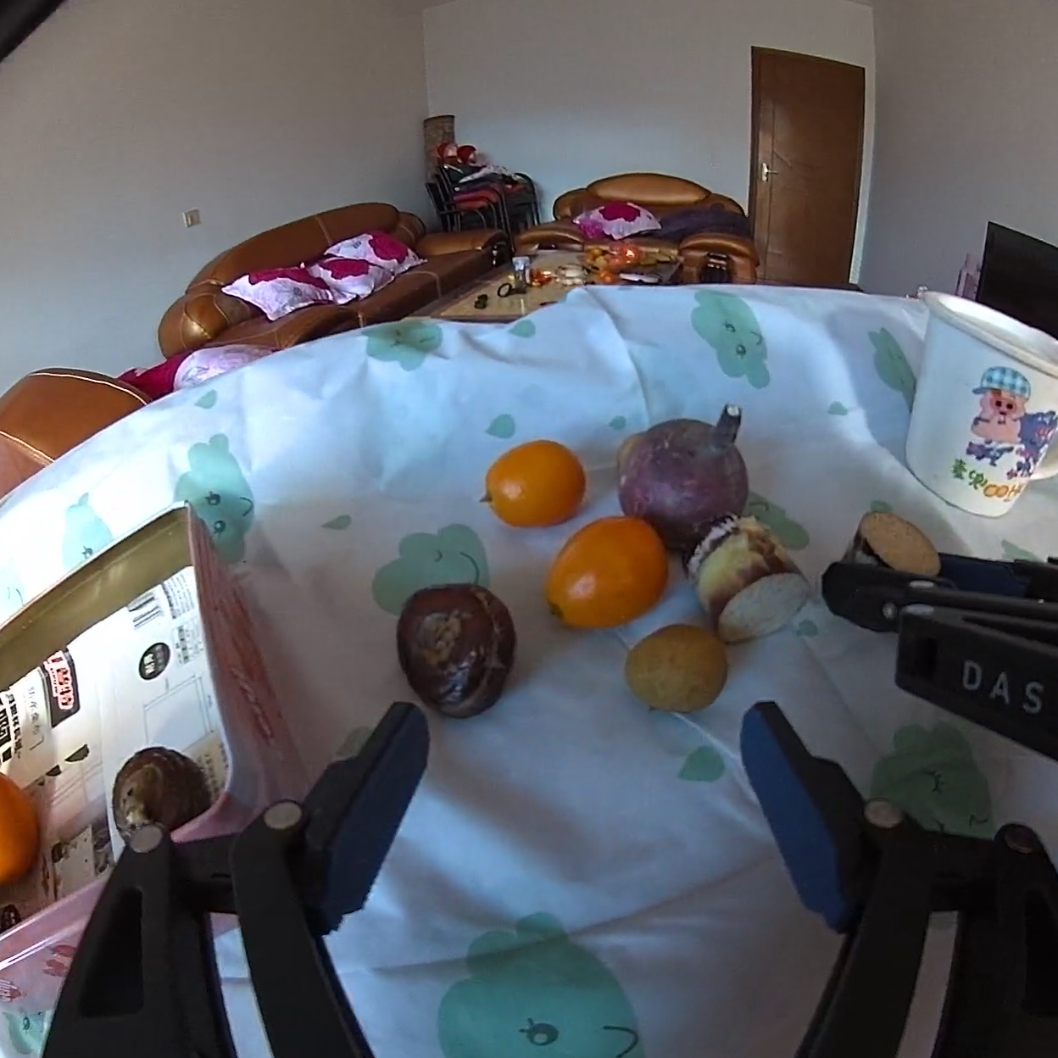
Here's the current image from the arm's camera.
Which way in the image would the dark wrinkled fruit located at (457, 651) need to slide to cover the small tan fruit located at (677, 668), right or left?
right
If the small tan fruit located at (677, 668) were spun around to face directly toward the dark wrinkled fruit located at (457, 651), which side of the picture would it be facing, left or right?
left
